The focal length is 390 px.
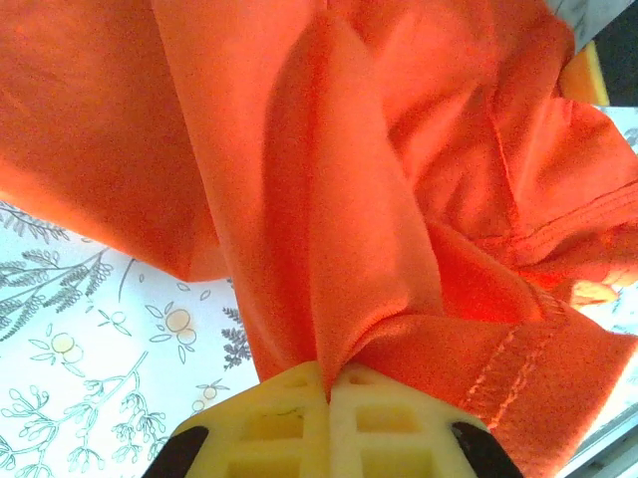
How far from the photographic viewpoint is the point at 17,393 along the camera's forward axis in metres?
0.194

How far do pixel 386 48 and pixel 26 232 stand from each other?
8.43 inches

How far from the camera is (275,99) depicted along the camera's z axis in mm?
160

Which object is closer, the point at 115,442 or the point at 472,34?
the point at 115,442

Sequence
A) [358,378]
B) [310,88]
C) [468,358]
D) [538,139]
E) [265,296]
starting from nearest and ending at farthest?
1. [358,378]
2. [468,358]
3. [265,296]
4. [310,88]
5. [538,139]

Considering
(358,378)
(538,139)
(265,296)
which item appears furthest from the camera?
(538,139)

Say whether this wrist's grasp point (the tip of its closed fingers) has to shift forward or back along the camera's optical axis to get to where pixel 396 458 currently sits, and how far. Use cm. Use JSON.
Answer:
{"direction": "back", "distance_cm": 3.5}

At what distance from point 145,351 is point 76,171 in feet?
0.323

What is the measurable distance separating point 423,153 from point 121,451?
9.07 inches

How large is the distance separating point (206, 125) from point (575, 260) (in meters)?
0.215

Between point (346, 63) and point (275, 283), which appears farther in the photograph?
point (346, 63)

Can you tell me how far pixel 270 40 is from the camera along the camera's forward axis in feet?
0.529

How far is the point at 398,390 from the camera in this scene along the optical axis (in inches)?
2.93

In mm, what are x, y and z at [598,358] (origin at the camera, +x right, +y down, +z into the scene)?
(73, 32, 102)

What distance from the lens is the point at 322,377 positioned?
0.080m

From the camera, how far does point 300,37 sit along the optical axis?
17.0 centimetres

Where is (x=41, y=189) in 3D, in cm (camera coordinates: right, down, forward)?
(-13.6, -2.4, 18.7)

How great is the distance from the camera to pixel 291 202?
0.146m

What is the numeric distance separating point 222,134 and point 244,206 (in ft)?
0.099

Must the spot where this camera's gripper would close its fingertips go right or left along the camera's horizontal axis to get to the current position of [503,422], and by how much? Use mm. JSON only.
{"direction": "right", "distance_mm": 44}

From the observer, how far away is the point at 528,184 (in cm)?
22.7

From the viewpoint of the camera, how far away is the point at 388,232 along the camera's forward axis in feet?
0.421

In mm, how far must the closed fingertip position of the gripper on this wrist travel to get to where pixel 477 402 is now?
39

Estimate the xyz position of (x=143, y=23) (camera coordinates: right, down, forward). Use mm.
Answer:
(-92, -111, 196)

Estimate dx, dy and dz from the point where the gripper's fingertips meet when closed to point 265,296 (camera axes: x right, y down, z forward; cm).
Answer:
(-2.1, -1.5, 4.0)

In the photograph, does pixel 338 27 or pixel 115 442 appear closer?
pixel 338 27

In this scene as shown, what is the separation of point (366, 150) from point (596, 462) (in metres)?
0.272
